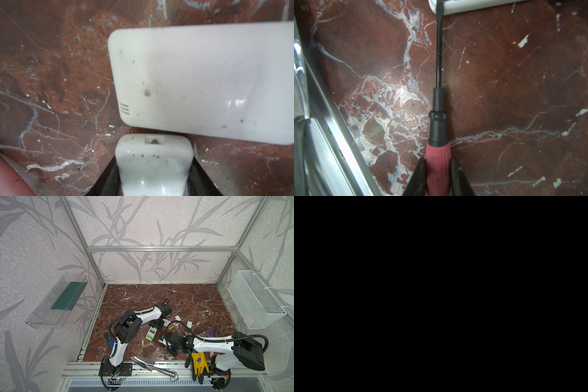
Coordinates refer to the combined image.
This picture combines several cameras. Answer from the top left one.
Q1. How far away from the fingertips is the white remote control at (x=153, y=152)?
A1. About 2.8cm straight-line.

